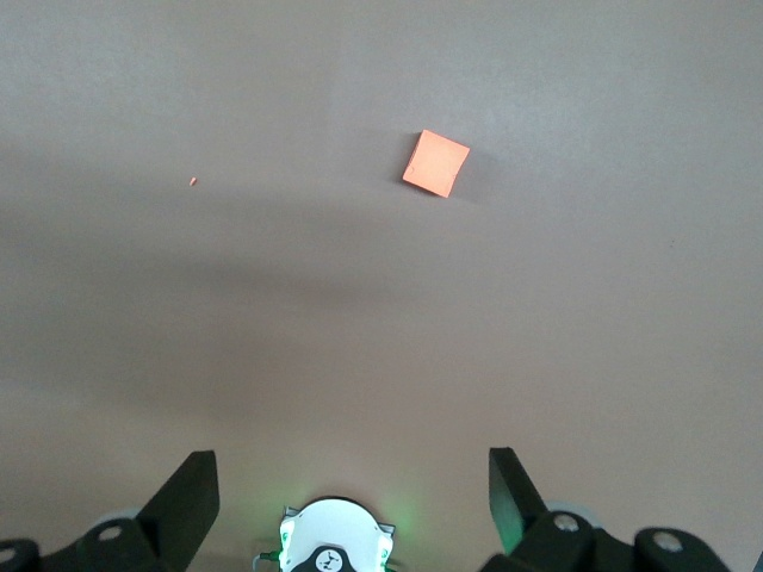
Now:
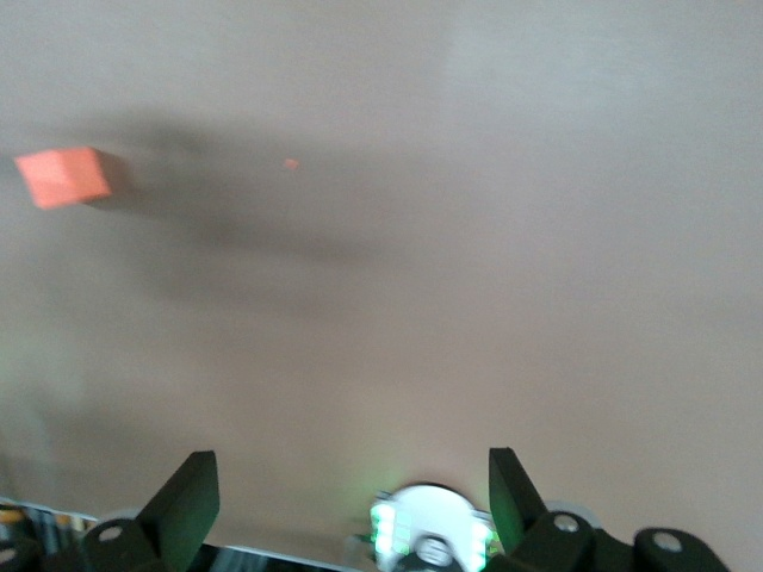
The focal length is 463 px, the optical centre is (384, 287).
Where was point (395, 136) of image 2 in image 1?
[293, 157]
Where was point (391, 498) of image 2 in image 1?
[299, 514]
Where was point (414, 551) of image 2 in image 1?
[311, 561]
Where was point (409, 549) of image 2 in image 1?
[306, 560]
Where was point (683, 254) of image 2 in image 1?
[554, 270]
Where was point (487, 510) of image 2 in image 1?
[390, 522]
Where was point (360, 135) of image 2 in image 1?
[262, 155]
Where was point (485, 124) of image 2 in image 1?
[374, 149]
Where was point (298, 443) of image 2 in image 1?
hidden
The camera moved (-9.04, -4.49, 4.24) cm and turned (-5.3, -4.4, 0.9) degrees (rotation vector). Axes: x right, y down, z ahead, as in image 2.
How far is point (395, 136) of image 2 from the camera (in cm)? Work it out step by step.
Same point in image 1: (293, 157)
Lens distortion: small
Without the rotation = (293, 157) rotated by (5.3, 4.4, -0.9) degrees = (325, 113)
Parallax in x = 325 - 395 = -70 px
Pixels from centre = 325 - 384 = -59 px
Depth = (focal length * move right - pixels from centre * move ahead) / parallax = (463 * (-9.04) - (-59) * 4.24) / (-70) = (-4185.52 - (-250.16)) / (-70) = -3935.36 / (-70) = 56.2 cm
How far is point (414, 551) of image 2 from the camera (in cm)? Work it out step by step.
Same point in image 1: (311, 561)
Lens distortion: small
Without the rotation = (311, 561) rotated by (5.3, 4.4, -0.9) degrees = (353, 505)
Parallax in x = 353 - 414 = -61 px
Pixels from centre = 353 - 384 = -31 px
Depth = (focal length * move right - pixels from centre * move ahead) / parallax = (463 * (-9.04) - (-31) * 4.24) / (-61) = (-4185.52 - (-131.44)) / (-61) = -4054.08 / (-61) = 66.5 cm
